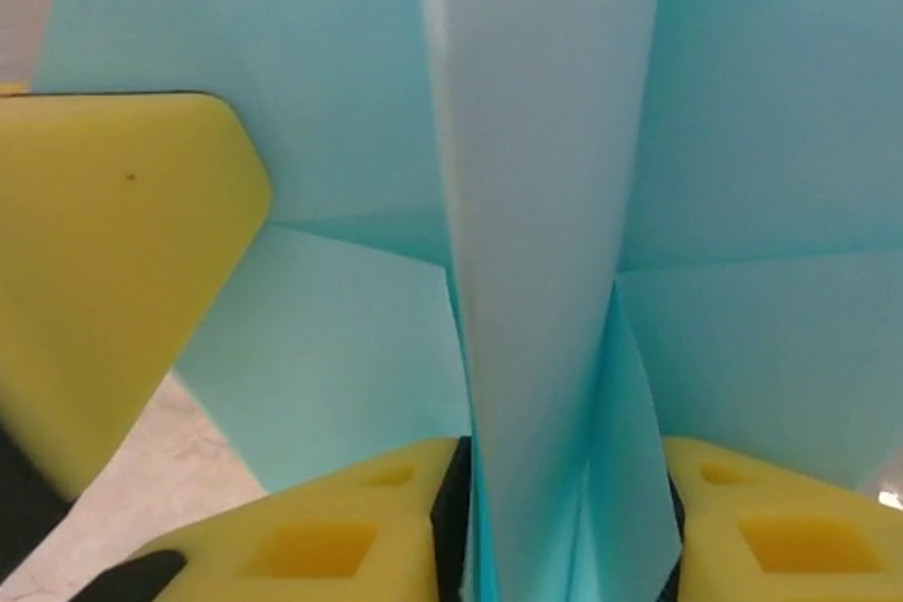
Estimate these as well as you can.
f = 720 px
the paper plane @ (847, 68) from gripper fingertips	6.2 centimetres
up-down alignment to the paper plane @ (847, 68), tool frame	4.9 centimetres up
